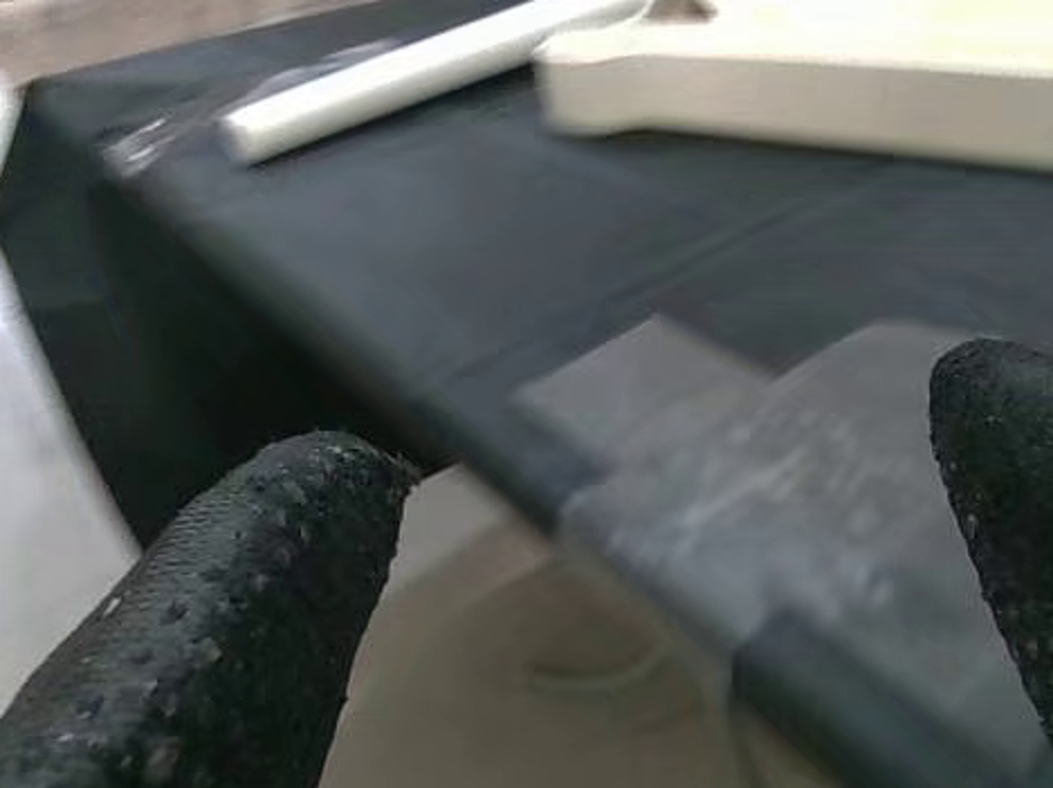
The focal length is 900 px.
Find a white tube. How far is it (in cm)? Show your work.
Pixel: (468, 52)
Opposite edges: (487, 18), (507, 71)
Span in the image = √((507 - 487)² + (71 - 18)²) = 57 px
Actual span ≈ 3.0 cm
Depth = focal length × actual span / span in the image = 900 × 3.0 / 57 = 47.4 cm
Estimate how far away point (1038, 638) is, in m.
0.079
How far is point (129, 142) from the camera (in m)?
0.488
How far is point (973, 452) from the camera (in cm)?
9.0
